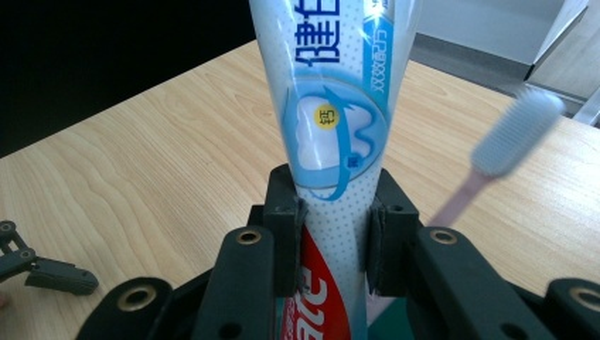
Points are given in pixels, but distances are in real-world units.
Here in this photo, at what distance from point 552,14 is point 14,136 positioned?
1685mm

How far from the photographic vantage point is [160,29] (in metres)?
0.540

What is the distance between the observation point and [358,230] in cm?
7.8

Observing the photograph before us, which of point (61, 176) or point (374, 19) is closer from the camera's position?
point (374, 19)

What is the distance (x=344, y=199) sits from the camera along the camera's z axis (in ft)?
0.247

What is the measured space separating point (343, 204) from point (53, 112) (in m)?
0.591

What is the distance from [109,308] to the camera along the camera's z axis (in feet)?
0.174

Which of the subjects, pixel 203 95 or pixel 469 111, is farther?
pixel 203 95

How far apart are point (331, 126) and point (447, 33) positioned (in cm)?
173.5

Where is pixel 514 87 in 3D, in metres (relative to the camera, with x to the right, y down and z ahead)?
(0.946, -0.363, 1.344)

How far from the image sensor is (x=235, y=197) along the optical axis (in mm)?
274

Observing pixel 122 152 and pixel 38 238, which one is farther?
pixel 122 152

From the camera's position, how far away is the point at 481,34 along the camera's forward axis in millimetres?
1394

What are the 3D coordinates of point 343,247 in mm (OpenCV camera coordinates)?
(11, 20, 77)

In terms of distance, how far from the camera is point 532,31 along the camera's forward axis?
4.130ft

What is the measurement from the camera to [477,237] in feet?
0.758

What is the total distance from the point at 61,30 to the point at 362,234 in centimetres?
56.8
